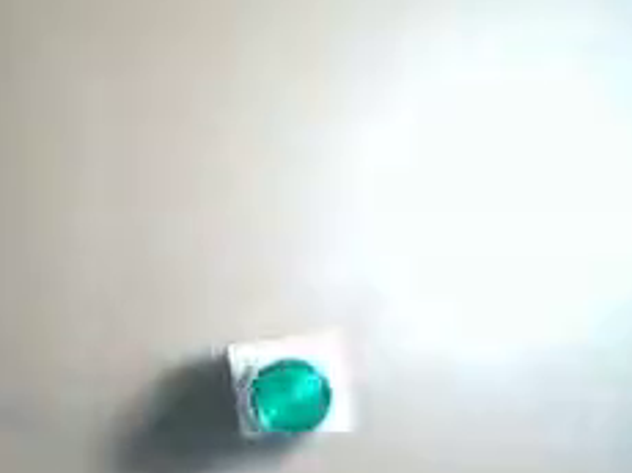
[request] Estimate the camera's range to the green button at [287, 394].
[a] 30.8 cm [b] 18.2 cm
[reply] a
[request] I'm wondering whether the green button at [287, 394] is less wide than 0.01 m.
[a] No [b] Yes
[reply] a
